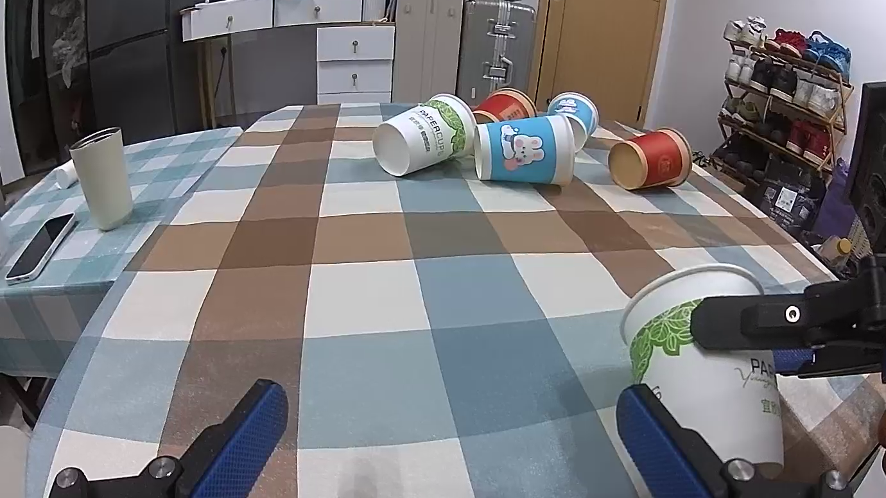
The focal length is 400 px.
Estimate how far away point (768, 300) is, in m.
0.104
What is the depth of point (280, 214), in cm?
29.0
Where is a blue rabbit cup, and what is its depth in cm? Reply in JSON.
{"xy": [526, 149], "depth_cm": 33.7}
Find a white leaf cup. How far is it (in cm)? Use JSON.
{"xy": [420, 133], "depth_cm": 34.0}
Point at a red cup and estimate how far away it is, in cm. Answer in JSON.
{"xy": [651, 159], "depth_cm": 37.0}
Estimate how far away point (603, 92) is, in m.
2.358
